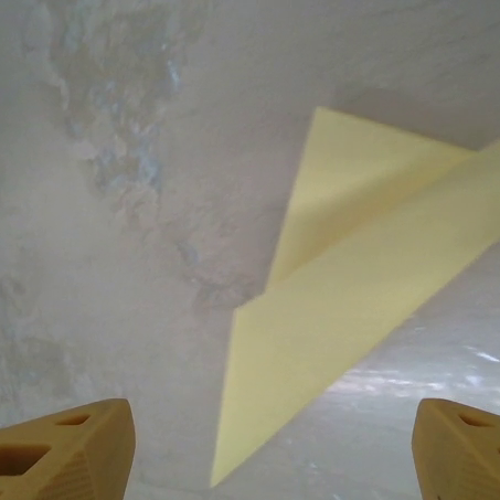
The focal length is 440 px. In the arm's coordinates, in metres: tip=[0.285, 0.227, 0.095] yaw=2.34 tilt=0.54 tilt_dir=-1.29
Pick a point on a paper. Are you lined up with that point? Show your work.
Paper: pixel (395, 209)
Where the gripper would land: (378, 308)
Error right in the picture ≈ 0.004 m
Error up in the picture ≈ 0.038 m
Picture right, in the arm's axes = (cos(yaw), sin(yaw)) = (cos(2.34), sin(2.34)) = (-0.696, 0.718)
Picture up, in the arm's axes = (-sin(yaw), cos(yaw)) = (-0.718, -0.696)
Move = error right × picture right + error up × picture up = 0.004 × (-0.696, 0.718) + 0.038 × (-0.718, -0.696) = (-0.030, -0.024) m
Target = tip + move = (0.285, 0.227) + (-0.030, -0.024) = (0.255, 0.203) m
Distance to move = √((-0.030)² + (-0.024)²) = 0.038 m
Lined up (within 0.02 m)? 0.038 ≥ 0.02, so no
